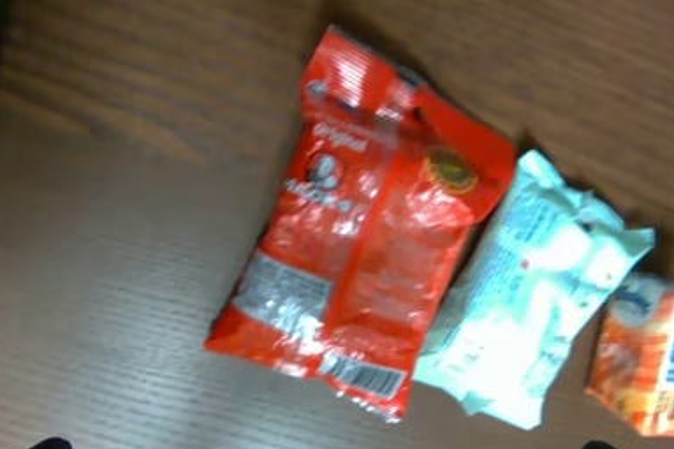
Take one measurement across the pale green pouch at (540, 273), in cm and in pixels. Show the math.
True size ≈ 12.7 cm
Edge pixels: (459, 400), (591, 194)
Size in the image = √((591 - 459)² + (400 - 194)²) = 245 px
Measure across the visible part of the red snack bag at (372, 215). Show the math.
True size ≈ 15.1 cm
Edge pixels: (311, 375), (424, 83)
Size in the image = √((424 - 311)² + (375 - 83)²) = 313 px
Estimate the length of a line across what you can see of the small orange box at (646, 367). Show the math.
True size ≈ 7.3 cm
Edge pixels: (630, 422), (672, 284)
Size in the image = √((672 - 630)² + (422 - 284)²) = 144 px
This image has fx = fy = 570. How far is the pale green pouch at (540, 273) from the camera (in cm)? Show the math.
Distance from the camera = focal length × true size / size in the image = 570 × 12.7 / 245 = 29.5 cm
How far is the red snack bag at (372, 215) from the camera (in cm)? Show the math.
Distance from the camera = focal length × true size / size in the image = 570 × 15.1 / 313 = 27.5 cm
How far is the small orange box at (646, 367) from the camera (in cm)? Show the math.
Distance from the camera = focal length × true size / size in the image = 570 × 7.3 / 144 = 28.9 cm
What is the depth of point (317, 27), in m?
0.28
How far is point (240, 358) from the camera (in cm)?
30.9
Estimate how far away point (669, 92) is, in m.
0.30
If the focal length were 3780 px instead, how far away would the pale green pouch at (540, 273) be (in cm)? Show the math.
Distance from the camera = focal length × true size / size in the image = 3780 × 12.7 / 245 = 195.9 cm
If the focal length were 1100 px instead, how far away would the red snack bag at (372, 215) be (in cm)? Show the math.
Distance from the camera = focal length × true size / size in the image = 1100 × 15.1 / 313 = 53.1 cm
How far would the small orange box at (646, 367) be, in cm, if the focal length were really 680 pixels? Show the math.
Distance from the camera = focal length × true size / size in the image = 680 × 7.3 / 144 = 34.5 cm
